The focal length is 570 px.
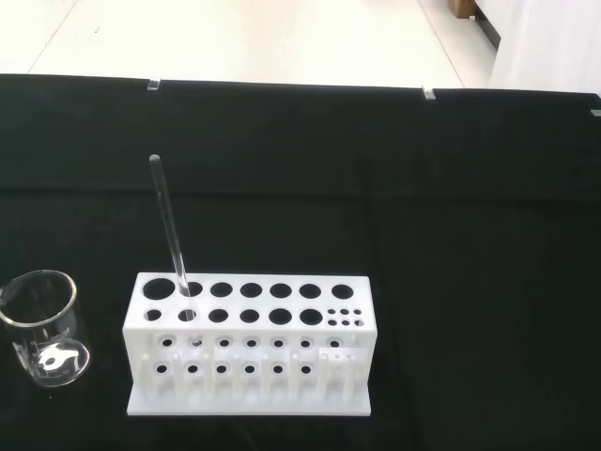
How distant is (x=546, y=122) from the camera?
1007 mm

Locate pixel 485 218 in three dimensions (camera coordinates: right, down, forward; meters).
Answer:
(0.251, -0.011, 0.795)

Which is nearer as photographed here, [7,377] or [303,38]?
[7,377]

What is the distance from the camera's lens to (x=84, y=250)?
27.47 inches

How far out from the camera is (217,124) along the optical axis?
93.6 cm

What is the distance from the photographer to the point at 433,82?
8.343 feet

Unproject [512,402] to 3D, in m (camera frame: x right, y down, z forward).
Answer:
(0.208, 0.176, 0.575)

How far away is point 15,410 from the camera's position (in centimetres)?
53.4

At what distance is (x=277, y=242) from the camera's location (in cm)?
73.0

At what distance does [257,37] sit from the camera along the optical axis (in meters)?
2.719

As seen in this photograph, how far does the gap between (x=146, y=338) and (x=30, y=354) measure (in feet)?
0.344

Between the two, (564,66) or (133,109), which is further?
(564,66)

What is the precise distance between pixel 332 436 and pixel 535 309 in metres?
0.295

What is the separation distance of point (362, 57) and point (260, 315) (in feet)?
7.653

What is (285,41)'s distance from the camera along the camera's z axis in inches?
106.69

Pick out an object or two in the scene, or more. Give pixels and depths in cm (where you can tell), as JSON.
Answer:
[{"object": "beaker", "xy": [43, 328]}, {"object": "rod", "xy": [170, 230], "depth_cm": 48.0}]

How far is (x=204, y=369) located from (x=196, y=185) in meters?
0.339

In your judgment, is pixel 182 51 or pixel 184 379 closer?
pixel 184 379
